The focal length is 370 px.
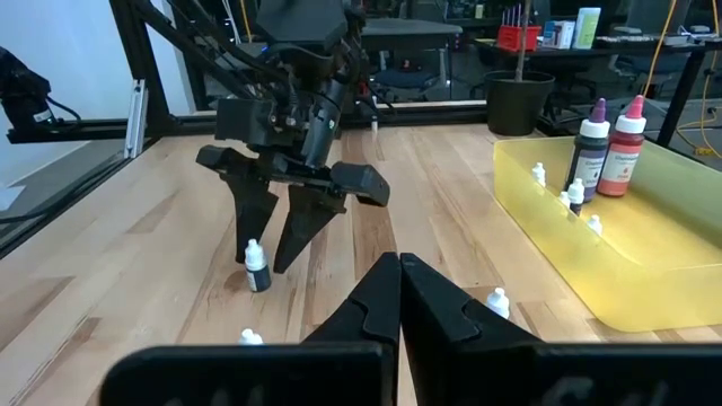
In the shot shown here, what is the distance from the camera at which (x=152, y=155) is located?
0.64m

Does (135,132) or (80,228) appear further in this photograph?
(135,132)

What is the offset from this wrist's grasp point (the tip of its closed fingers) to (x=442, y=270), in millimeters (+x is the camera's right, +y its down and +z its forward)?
(64, 43, 233)

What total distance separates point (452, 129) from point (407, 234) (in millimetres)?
373

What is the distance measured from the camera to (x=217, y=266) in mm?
358

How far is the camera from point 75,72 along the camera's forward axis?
175.9cm

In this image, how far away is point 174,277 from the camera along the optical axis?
344 mm

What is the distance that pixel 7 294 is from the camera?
0.33 m

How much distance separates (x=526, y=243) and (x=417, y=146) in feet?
0.97

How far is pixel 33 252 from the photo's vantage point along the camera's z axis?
38.9 cm

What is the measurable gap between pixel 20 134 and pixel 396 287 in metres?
0.90

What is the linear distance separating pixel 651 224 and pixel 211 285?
0.46m

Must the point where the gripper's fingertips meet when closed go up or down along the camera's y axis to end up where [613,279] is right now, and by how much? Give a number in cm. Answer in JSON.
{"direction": "down", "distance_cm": 3.5}

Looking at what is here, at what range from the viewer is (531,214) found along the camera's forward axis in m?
0.37

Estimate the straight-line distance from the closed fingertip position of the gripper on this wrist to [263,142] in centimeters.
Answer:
19.7

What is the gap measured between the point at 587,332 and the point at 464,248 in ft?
0.42

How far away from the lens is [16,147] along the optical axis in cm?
67.8

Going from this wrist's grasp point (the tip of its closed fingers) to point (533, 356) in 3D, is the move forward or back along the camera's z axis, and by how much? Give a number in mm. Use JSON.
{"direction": "back", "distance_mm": 73}

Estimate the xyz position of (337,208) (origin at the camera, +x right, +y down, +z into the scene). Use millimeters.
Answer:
(-22, 3, 320)

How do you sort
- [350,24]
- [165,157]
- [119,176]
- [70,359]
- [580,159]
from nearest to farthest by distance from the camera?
[70,359] → [350,24] → [580,159] → [119,176] → [165,157]

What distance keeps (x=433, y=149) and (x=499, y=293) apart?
0.39 metres

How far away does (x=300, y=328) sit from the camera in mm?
287

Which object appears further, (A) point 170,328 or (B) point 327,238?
(B) point 327,238

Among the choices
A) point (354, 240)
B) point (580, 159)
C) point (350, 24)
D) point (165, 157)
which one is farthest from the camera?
point (165, 157)

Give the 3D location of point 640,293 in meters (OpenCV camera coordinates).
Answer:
(0.192, 0.062, 0.252)

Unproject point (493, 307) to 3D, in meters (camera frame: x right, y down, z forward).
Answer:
(0.090, 0.071, 0.251)

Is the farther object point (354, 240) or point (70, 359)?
point (354, 240)
